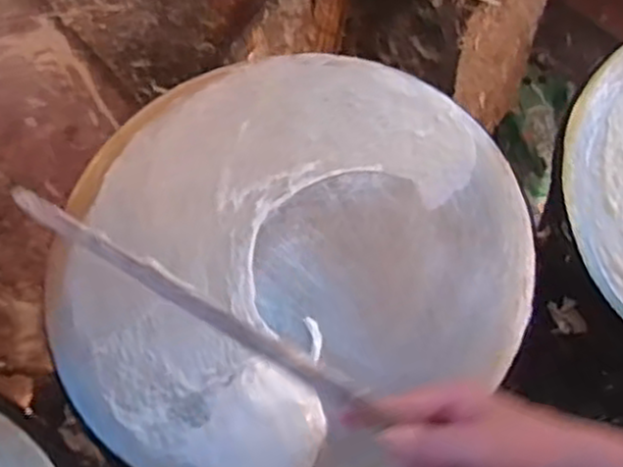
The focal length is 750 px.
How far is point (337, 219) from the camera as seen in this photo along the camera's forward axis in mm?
608

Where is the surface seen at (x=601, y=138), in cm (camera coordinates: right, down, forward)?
(25.1, -8.2, 61.3)

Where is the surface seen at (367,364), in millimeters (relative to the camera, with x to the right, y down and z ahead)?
(43, 96, 556)

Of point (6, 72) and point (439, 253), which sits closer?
point (439, 253)

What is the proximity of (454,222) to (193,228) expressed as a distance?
0.21m

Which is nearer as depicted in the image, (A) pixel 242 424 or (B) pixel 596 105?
(A) pixel 242 424

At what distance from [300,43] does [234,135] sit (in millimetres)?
304

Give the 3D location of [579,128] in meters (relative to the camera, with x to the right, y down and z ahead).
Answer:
(0.238, -0.094, 0.632)

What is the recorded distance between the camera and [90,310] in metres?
0.62

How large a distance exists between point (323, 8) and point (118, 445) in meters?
0.51

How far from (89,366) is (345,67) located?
1.069ft

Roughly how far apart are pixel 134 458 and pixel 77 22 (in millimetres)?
480

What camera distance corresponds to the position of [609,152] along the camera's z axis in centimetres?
60.4

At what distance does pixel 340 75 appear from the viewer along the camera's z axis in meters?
0.68

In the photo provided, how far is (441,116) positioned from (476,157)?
0.172 feet

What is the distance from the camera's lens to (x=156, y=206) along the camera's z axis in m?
0.63

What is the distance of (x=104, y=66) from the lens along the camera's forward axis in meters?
0.90

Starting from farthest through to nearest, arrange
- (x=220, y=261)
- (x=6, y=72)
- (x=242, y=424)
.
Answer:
(x=6, y=72) > (x=220, y=261) > (x=242, y=424)

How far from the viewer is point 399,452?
0.46 meters

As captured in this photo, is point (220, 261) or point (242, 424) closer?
point (242, 424)

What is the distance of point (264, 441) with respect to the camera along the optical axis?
537 mm

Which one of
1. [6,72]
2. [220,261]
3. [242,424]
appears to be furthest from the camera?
[6,72]

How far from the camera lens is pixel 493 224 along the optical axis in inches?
23.37
